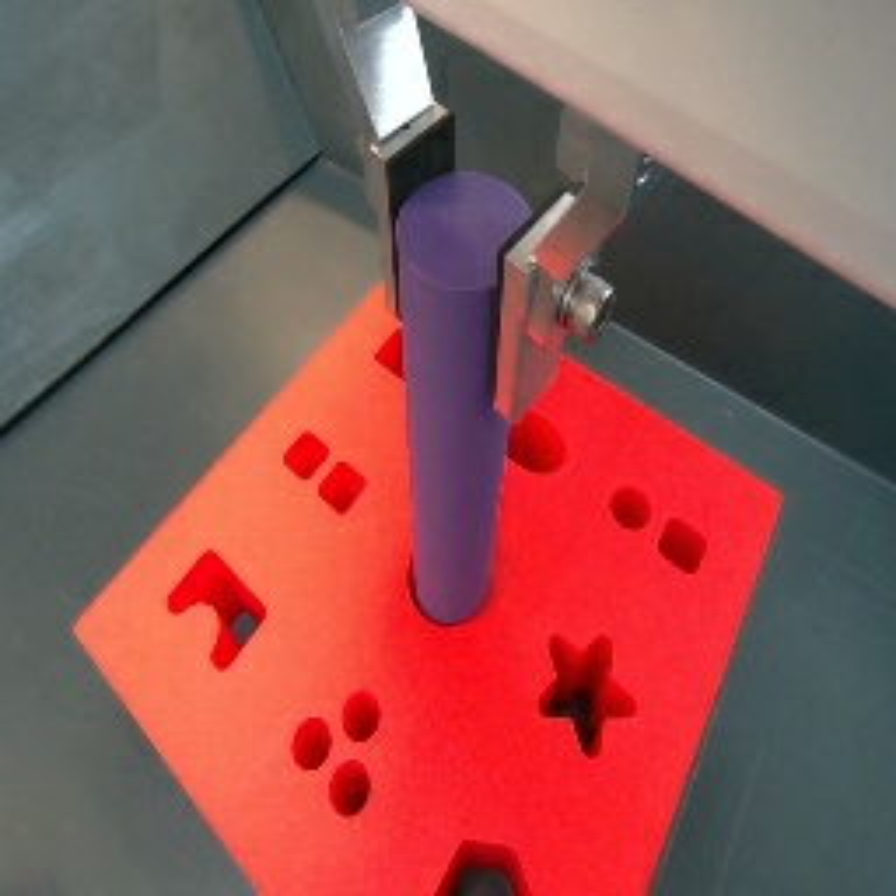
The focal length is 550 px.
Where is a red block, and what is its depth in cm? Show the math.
Location: (267, 638)
Opposite edges: (153, 536), (706, 727)
Size in pixels = √((706 − 153)² + (727 − 536)²) = 585 px
Real size ≈ 24.3 cm
Distance = focal length × real size / size in pixels = 550 × 24.3 / 585 = 22.8 cm
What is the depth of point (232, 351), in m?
0.368
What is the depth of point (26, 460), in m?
0.334
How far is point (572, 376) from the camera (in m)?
0.286
